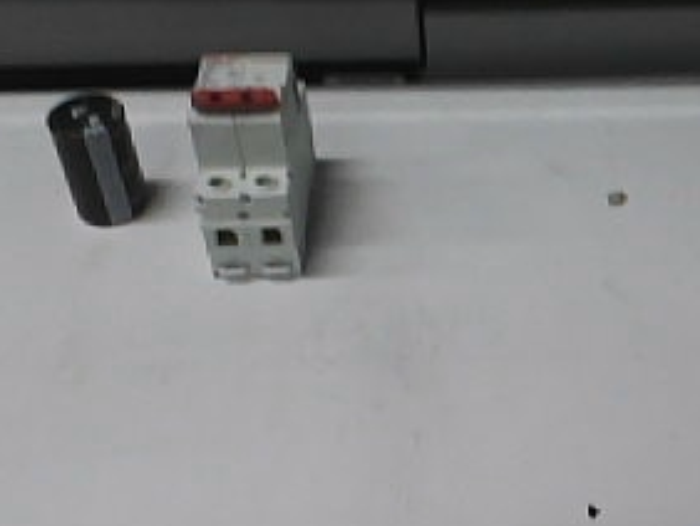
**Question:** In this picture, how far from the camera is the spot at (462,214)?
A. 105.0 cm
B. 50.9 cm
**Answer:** B

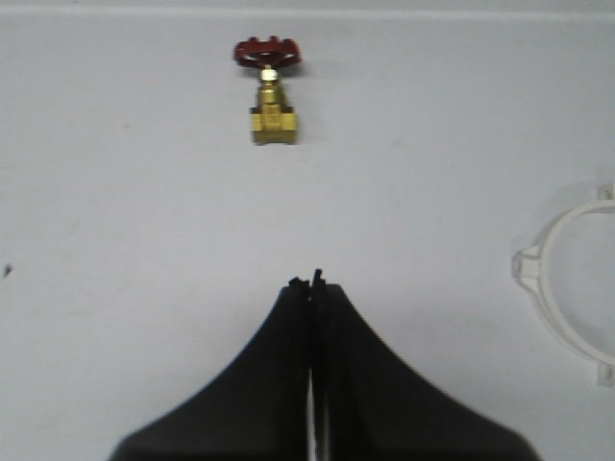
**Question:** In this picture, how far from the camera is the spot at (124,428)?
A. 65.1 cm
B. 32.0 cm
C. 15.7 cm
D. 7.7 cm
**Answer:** B

